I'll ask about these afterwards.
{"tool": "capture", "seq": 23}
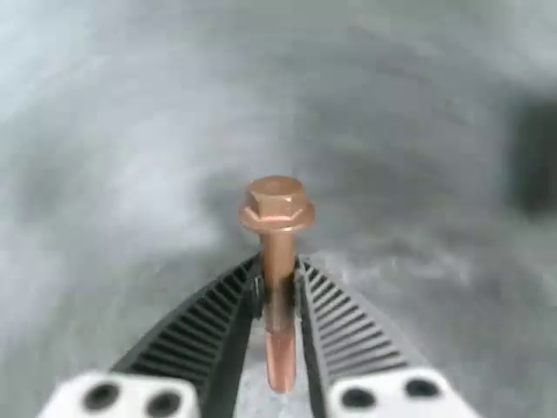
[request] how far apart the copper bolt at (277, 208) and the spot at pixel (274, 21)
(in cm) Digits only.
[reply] 6.0
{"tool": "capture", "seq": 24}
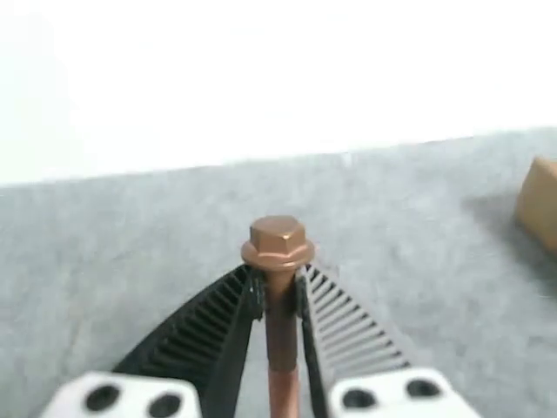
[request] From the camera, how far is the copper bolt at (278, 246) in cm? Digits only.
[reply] 11.8
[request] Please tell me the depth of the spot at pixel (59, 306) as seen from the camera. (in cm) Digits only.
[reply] 27.5
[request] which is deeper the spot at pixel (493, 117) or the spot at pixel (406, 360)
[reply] spot at pixel (493, 117)
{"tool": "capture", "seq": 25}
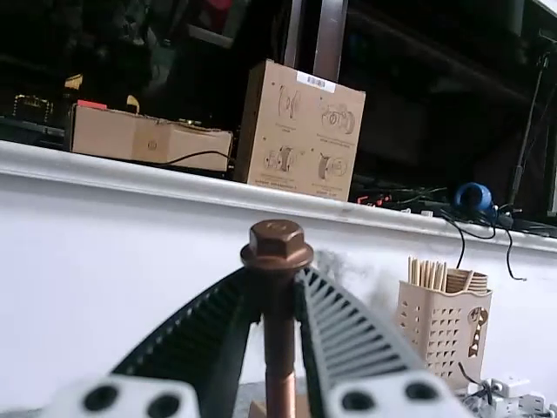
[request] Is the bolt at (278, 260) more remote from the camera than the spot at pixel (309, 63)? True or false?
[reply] False.
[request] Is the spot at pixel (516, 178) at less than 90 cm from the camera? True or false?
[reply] False.
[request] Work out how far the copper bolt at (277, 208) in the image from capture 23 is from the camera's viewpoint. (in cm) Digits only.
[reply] 11.2
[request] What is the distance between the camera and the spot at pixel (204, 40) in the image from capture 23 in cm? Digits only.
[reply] 13.0
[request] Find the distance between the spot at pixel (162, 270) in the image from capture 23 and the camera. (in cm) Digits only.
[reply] 15.0
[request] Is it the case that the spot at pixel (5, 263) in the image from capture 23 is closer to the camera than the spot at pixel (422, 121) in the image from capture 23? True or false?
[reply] False.
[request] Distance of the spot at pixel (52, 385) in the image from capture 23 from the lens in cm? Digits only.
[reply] 16.8
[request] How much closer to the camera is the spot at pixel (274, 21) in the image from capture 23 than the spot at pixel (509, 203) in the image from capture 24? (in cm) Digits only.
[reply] 23.4
